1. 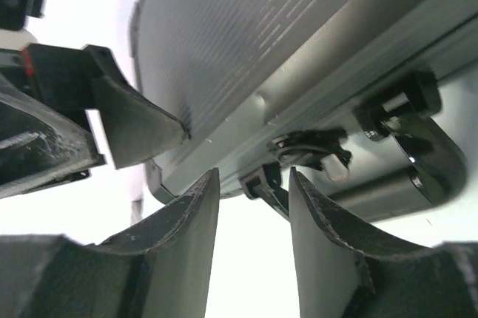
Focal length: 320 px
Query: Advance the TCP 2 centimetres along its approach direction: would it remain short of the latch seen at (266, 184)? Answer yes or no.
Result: yes
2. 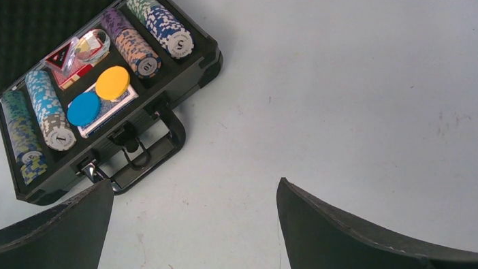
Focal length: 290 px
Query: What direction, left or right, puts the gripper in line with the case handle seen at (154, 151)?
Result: left
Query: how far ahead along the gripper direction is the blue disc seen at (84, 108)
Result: approx. 21.2 centimetres
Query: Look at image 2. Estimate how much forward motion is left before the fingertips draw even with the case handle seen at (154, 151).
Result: approx. 15.9 centimetres
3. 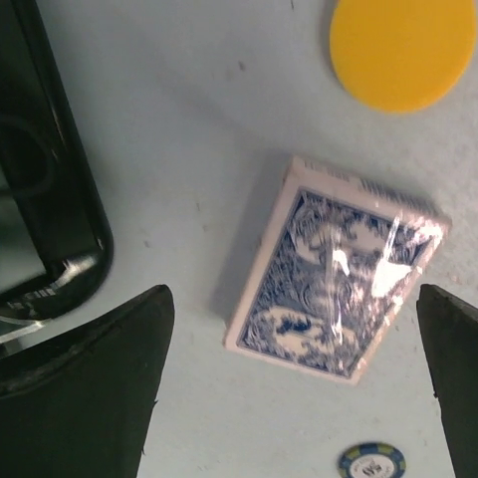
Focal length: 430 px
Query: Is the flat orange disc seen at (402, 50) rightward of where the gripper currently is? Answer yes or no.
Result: yes
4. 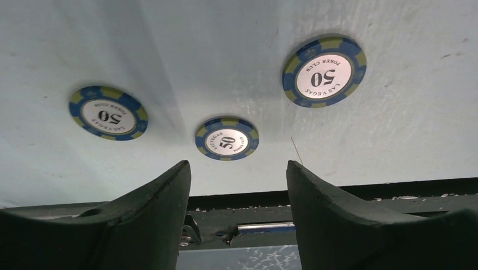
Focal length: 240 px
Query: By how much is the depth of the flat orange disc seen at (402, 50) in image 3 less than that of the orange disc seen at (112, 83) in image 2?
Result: 24.0 centimetres
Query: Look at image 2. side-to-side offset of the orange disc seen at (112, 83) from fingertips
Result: left 10.9 centimetres
